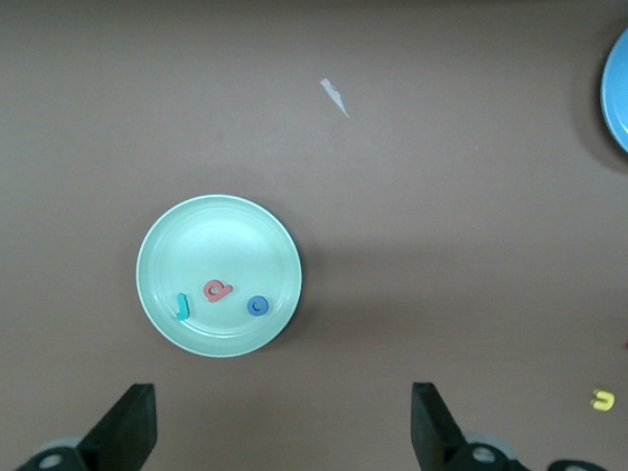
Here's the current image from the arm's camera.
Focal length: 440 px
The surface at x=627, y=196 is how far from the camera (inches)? Roughly 21 in from the viewpoint.
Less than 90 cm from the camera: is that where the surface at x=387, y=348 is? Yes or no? Yes
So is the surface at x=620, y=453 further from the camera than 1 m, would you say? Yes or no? No
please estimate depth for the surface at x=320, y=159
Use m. Estimated at 0.53 m.
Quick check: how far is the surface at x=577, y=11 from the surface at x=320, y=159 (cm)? 36 cm
